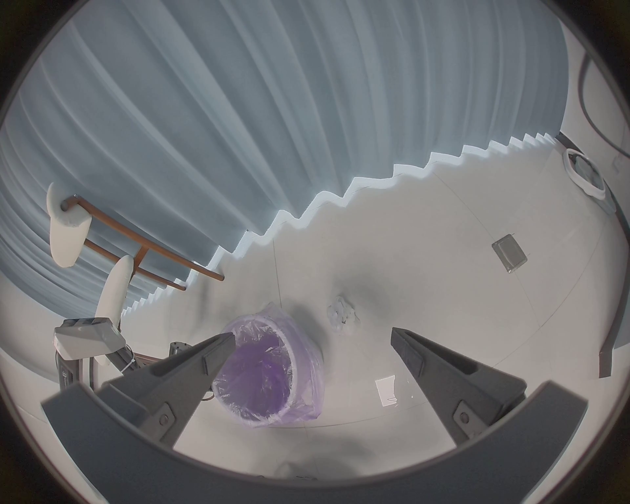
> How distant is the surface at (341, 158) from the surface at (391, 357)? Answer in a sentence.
Taking depth into account, the surface at (391, 357) and the surface at (341, 158) are 26.5 inches apart.
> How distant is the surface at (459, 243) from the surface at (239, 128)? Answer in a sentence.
Taking depth into account, the surface at (239, 128) and the surface at (459, 243) are 30.0 inches apart.
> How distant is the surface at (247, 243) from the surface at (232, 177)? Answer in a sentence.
Taking depth into account, the surface at (232, 177) and the surface at (247, 243) are 14.3 inches apart.
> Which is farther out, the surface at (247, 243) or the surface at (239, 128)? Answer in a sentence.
Depth comparison of the surface at (247, 243) and the surface at (239, 128): the farther is the surface at (247, 243).
